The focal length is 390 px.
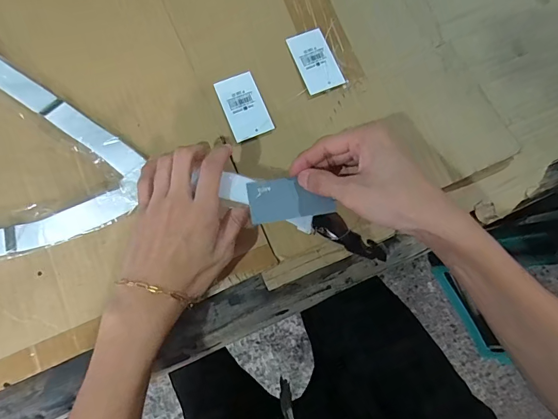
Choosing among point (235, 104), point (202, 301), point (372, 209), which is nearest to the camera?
point (372, 209)

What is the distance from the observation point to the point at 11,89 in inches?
15.38

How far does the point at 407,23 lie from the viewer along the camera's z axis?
1.377 ft

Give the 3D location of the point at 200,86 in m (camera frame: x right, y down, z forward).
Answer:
(-0.082, -0.127, 0.404)

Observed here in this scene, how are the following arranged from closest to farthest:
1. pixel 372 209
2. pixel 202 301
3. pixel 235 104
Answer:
pixel 372 209
pixel 202 301
pixel 235 104

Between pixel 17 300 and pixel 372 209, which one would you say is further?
pixel 17 300

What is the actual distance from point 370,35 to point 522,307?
29.5cm

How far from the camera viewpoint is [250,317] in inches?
14.51

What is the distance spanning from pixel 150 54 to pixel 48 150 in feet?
0.474

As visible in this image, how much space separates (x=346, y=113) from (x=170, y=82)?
0.186 meters

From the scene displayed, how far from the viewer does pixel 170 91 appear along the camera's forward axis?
40.5 centimetres

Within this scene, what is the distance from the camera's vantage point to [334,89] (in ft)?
1.308

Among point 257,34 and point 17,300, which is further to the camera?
point 257,34

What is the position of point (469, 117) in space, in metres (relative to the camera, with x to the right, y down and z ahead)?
(0.195, -0.094, 0.399)

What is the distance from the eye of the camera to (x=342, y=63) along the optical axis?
0.405 meters

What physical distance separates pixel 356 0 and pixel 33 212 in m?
0.394

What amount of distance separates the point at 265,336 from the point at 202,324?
782 millimetres

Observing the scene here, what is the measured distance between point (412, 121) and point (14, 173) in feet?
1.312

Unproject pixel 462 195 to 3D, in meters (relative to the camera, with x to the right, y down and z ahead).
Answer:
(0.180, -0.013, 0.382)

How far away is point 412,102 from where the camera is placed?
397 millimetres

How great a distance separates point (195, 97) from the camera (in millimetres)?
402

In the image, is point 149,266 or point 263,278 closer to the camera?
point 149,266

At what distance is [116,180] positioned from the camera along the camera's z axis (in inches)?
15.01
